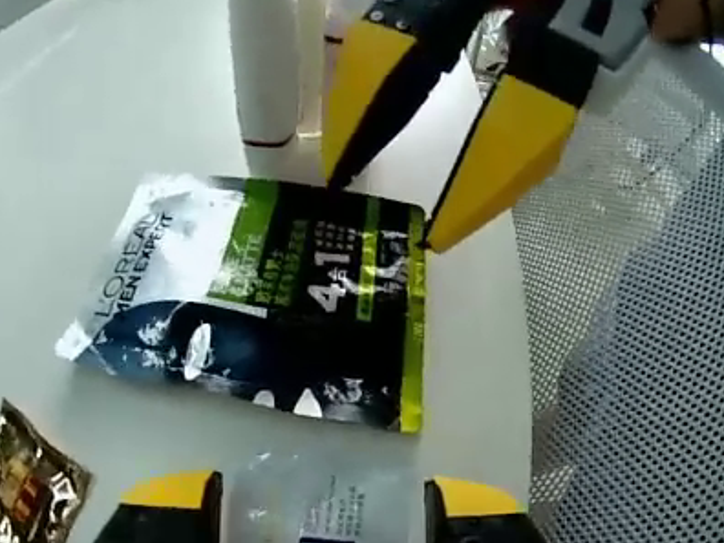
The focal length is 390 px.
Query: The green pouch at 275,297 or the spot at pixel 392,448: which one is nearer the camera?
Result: spot at pixel 392,448
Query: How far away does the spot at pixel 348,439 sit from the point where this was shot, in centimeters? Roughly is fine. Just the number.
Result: 14
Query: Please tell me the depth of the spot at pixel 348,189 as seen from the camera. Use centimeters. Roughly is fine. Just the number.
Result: 21
